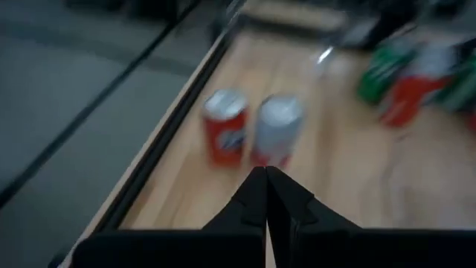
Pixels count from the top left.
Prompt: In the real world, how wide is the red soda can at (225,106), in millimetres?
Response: 53 mm

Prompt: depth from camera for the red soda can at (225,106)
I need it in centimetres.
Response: 30.5 cm

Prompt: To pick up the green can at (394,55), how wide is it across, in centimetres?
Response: 5.3 cm

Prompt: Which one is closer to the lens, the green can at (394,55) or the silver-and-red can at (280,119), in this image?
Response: the silver-and-red can

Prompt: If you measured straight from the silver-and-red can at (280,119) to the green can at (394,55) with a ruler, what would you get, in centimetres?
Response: 27.3 cm

